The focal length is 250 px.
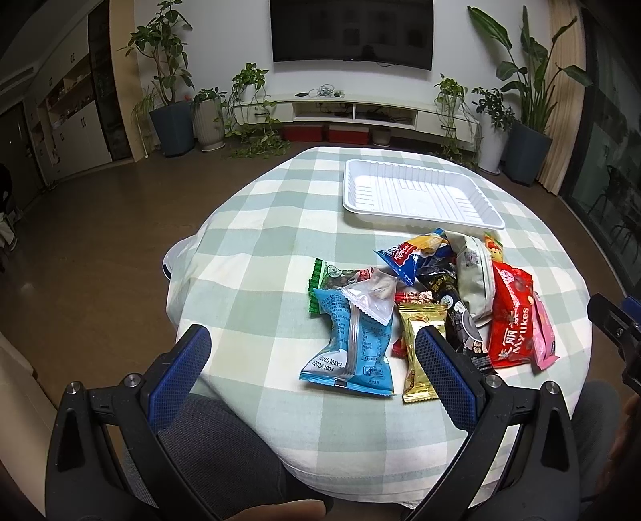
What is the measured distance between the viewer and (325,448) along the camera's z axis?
0.150m

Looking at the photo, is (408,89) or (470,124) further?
(408,89)

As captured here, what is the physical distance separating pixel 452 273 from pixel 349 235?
0.147 meters

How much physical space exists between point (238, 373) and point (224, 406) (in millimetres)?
35

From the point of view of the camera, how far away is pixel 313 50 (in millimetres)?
1535

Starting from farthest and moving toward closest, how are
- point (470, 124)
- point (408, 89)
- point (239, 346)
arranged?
point (408, 89) > point (470, 124) > point (239, 346)

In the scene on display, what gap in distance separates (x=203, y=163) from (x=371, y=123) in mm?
1417

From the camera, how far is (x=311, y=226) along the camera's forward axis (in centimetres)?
34.6

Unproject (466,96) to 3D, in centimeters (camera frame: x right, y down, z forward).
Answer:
(129.3, -134.7, 145.6)

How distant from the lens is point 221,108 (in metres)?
1.766

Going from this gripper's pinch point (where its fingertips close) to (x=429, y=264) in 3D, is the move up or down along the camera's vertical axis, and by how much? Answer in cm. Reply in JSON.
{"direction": "up", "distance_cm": 2.6}

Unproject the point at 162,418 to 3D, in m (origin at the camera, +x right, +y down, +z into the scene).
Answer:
(-0.049, 0.052, 0.056)

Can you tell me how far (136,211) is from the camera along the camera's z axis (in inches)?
55.01

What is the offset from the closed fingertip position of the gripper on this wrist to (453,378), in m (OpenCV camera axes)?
(0.049, 0.008, -0.062)

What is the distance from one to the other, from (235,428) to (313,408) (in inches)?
2.71

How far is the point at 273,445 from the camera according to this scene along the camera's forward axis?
0.500 ft

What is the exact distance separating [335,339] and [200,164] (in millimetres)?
2076

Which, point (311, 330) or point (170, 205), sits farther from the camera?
point (170, 205)

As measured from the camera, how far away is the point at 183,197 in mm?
1455

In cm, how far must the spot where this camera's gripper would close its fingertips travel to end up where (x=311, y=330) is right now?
10.9

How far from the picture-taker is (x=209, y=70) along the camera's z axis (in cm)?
165.7

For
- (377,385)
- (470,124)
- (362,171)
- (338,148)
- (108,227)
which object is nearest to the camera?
(377,385)

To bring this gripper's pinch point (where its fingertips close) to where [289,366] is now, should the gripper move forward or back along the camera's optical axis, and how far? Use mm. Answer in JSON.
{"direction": "forward", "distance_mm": 76}

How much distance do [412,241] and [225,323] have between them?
0.226 meters

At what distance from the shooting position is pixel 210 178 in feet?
5.306

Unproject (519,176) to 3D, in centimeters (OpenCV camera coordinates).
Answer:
(181.9, -71.1, 153.0)

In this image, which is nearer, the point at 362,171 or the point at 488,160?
the point at 362,171
